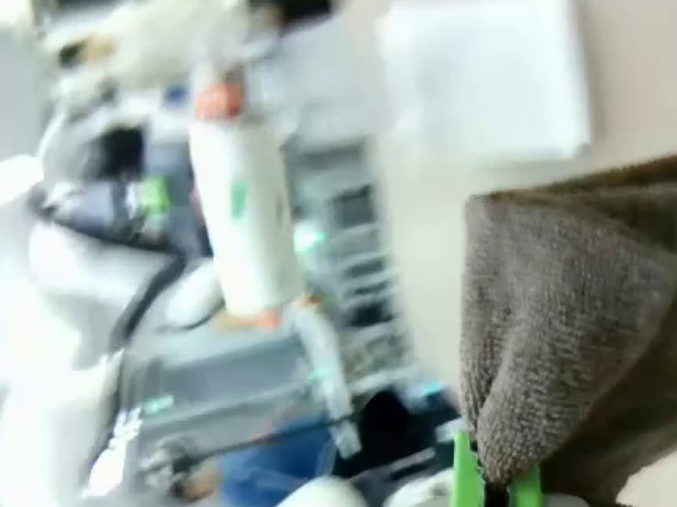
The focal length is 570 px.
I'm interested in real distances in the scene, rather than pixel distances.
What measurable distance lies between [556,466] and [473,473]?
0.021 m

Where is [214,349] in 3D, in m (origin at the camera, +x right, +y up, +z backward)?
(-1.279, -0.963, -5.720)

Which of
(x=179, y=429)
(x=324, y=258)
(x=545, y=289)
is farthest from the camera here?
(x=179, y=429)

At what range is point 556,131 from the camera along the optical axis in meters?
0.321

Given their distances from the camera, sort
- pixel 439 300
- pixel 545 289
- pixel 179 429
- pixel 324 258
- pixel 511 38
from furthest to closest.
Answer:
pixel 179 429 → pixel 324 258 → pixel 439 300 → pixel 511 38 → pixel 545 289

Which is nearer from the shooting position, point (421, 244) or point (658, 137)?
point (658, 137)

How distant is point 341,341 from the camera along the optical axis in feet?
7.388

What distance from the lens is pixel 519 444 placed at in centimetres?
11.0

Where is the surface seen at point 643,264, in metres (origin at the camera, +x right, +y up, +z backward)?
(0.058, -0.001, -0.099)

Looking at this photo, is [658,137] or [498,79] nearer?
[658,137]

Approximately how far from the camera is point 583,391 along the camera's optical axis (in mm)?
105

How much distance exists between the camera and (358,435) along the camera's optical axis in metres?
2.182

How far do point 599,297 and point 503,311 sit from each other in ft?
0.071

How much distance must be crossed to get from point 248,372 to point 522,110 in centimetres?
541.5

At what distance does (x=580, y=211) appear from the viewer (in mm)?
108

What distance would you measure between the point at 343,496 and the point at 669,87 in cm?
66.7

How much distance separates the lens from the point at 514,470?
11.0cm

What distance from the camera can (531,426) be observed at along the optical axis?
109 millimetres

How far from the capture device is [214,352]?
5.704 meters

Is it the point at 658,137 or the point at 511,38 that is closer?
the point at 658,137

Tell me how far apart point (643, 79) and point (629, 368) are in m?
0.227

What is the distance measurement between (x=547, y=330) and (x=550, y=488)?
0.133 feet

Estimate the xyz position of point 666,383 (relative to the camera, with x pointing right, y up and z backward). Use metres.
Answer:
(0.080, -0.031, -0.121)
